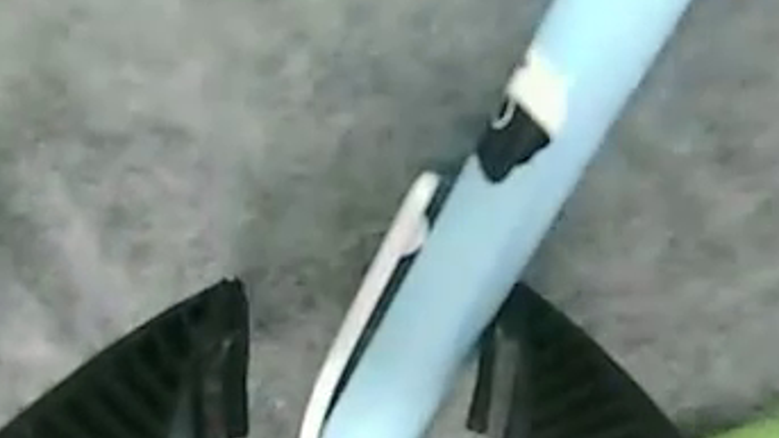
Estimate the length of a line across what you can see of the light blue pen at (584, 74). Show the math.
Physical span ~ 1.1 cm
Endpoints: (531, 42), (626, 100)
Span in the image = sqrt((626 - 531)**2 + (100 - 42)**2) = 111 px
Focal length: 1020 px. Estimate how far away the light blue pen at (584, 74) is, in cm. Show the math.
Distance = focal length * physical span / span in the image = 1020 * 1.1 / 111 = 10.1 cm
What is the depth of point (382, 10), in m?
0.103
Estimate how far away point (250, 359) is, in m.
0.125
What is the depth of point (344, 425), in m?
0.120
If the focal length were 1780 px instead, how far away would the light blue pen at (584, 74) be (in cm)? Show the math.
Distance = focal length * physical span / span in the image = 1780 * 1.1 / 111 = 17.6 cm
